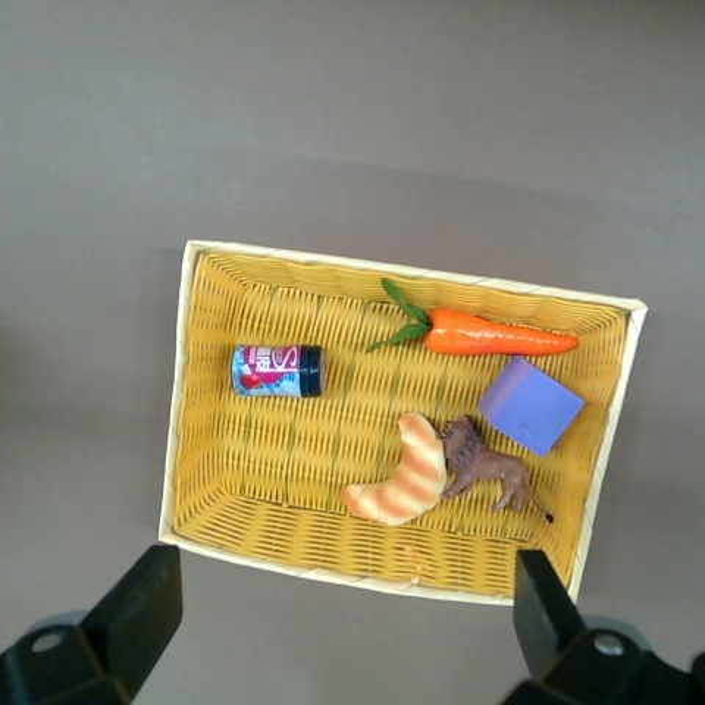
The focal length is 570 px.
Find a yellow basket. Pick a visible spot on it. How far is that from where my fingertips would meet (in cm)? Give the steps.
Where the fingertips would meet: at (353, 561), depth ≈ 16.4 cm
Yellow basket: at (259, 469), depth ≈ 56.5 cm
Forward = object depth − fingertip depth = 56.5 − 16.4 = 40.1 cm
Right of the fingertips ≈ -12.0 cm
Down from the fingertips ≈ 5.4 cm
Total distance = √(forward² + right² + down²) = √(40.1² + (-12.0)² + 5.4²) = 42.2 cm
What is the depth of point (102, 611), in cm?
11.6
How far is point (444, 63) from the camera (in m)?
0.503
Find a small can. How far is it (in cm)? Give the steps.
Pixel: (265, 370)
Opposite edges: (231, 371), (322, 371)
Size in pixels = 322 − 231 = 91 px
Real size ≈ 8.1 cm
Depth = focal length × real size / size in pixels = 570 × 8.1 / 91 = 50.7 cm
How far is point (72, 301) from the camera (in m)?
0.545
